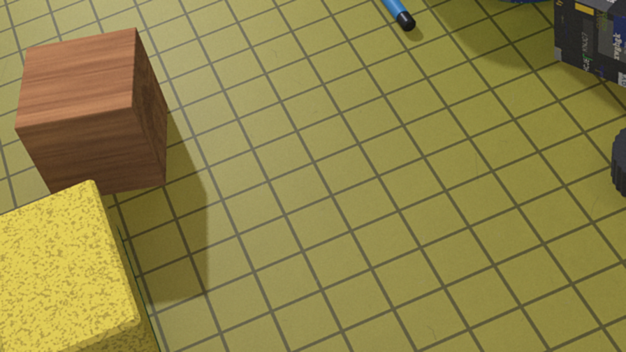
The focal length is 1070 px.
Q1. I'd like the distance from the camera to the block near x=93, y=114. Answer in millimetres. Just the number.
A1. 503

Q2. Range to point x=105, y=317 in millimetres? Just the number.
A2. 446

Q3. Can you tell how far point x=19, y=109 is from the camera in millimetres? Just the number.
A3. 514

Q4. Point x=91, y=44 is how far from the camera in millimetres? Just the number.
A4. 537

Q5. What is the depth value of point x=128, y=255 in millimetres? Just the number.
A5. 516

